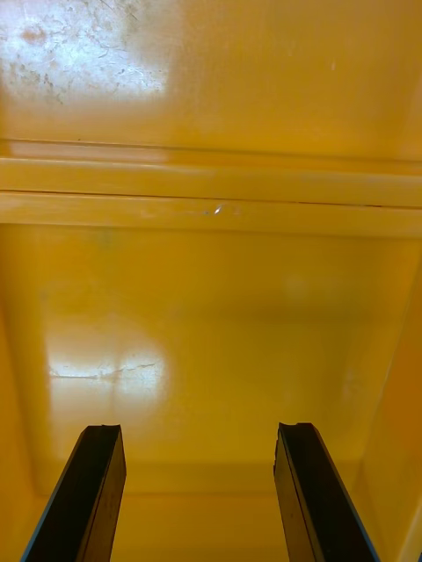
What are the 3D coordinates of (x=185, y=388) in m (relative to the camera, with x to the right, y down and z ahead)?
(-0.014, 0.094, 0.279)

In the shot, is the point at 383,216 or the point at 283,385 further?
the point at 283,385

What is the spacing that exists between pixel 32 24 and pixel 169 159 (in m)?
0.10

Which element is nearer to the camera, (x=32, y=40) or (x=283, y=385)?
(x=32, y=40)

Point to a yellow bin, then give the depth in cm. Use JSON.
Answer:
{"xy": [212, 264], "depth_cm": 24.1}

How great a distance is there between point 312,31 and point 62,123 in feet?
0.51

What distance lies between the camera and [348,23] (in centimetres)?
19.2

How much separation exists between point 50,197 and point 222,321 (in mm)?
150

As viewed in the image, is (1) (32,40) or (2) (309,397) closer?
(1) (32,40)

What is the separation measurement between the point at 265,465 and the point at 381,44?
33.3cm

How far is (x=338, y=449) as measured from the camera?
310 millimetres

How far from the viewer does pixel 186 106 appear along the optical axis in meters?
0.20

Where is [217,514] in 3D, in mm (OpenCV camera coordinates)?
(14, 222, 314)

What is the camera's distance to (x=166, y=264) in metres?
0.24

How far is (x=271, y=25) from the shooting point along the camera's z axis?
192mm

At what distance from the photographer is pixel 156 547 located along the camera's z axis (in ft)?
0.96

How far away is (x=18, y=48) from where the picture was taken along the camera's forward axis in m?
0.19

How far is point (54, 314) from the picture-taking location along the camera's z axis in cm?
25.1
